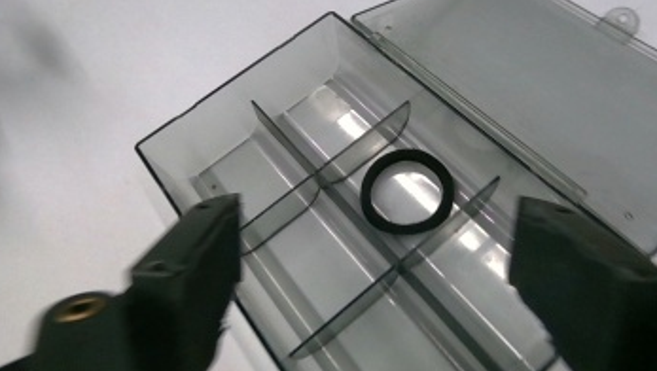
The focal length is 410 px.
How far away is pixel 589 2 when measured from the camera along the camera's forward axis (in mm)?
239

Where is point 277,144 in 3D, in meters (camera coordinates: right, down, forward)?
(-0.029, -0.023, 0.235)

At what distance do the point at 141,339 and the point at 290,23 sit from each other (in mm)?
253

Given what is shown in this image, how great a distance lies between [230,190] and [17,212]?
137mm

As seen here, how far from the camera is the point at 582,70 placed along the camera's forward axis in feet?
0.720

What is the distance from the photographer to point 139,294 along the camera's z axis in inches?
2.56

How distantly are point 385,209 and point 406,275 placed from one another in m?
0.035

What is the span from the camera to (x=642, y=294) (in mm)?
63

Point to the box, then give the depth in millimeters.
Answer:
(226, 84), 204 millimeters

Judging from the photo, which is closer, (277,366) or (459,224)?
(277,366)

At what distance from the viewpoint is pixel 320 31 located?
0.719 feet

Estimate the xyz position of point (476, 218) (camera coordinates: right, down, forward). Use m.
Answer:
(0.070, 0.016, 0.194)

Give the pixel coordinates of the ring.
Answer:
(406, 192)

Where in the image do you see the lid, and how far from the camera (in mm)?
(548,84), 221 mm

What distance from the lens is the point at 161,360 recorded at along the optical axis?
0.067 metres

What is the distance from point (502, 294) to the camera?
0.177 m

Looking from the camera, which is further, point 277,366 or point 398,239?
point 398,239

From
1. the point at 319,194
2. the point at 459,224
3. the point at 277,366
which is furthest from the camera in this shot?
the point at 319,194

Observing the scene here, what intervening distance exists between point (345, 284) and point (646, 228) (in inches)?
5.38

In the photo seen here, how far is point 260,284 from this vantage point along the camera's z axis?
7.90 inches
